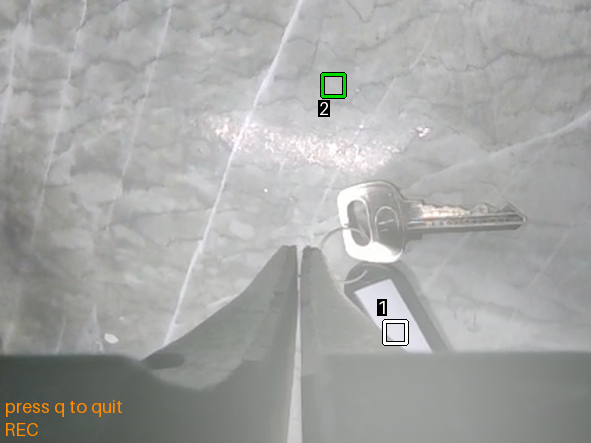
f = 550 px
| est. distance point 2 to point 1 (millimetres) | 79 |
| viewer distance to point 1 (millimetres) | 174 |
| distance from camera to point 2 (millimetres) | 157 |
